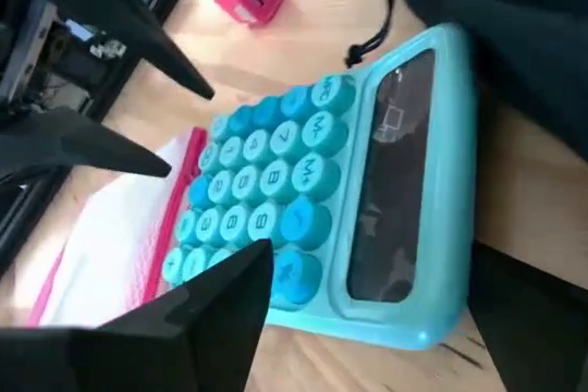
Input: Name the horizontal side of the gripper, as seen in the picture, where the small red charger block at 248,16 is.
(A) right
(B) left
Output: B
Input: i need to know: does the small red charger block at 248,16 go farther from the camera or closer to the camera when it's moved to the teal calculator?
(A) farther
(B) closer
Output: B
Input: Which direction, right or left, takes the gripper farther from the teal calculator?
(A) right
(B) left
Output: A
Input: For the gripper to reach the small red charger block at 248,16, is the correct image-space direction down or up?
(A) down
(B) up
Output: B
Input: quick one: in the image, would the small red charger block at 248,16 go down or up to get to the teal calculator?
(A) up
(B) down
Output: B
